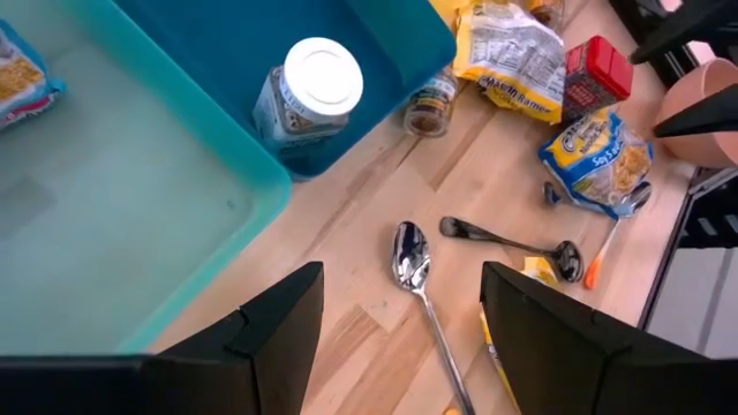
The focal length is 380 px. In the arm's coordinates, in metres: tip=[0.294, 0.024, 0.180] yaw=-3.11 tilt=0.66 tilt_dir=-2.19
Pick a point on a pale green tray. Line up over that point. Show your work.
Pale green tray: pixel (115, 231)
Spot straight below the gripper: (277, 274)
Error right in the picture ≈ -0.107 m
Error up in the picture ≈ 0.028 m
Picture right, in the arm's axes = (cos(yaw), sin(yaw)) = (cos(-3.11), sin(-3.11)) = (-1.000, -0.032)
Picture up, in the arm's axes = (-sin(yaw), cos(yaw)) = (0.032, -1.000)
Move = error right × picture right + error up × picture up = -0.107 × (-1.000, -0.032) + 0.028 × (0.032, -1.000) = (0.108, -0.025) m
Goal = tip + move = (0.294, 0.024) + (0.108, -0.025) = (0.402, -0.001) m
Length of the move = √(0.108² + (-0.025)²) = 0.111 m
Already lined up (within 0.02 m)? 0.111 ≥ 0.02, so no
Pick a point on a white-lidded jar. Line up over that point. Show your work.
White-lidded jar: pixel (308, 98)
Spot straight below the gripper: (277, 274)
Error right in the picture ≈ -0.008 m (as if seen from straight overhead; perspective puts the point's pixel right of the landing spot)
Error up in the picture ≈ 0.091 m
Picture right, in the arm's axes = (cos(yaw), sin(yaw)) = (cos(-3.11), sin(-3.11)) = (-1.000, -0.032)
Picture up, in the arm's axes = (-sin(yaw), cos(yaw)) = (0.032, -1.000)
Move = error right × picture right + error up × picture up = -0.008 × (-1.000, -0.032) + 0.091 × (0.032, -1.000) = (0.011, -0.091) m
Goal = tip + move = (0.294, 0.024) + (0.011, -0.091) = (0.305, -0.067) m
Length of the move = √(0.011² + (-0.091)²) = 0.092 m
Already lined up (within 0.02 m)? 0.092 ≥ 0.02, so no
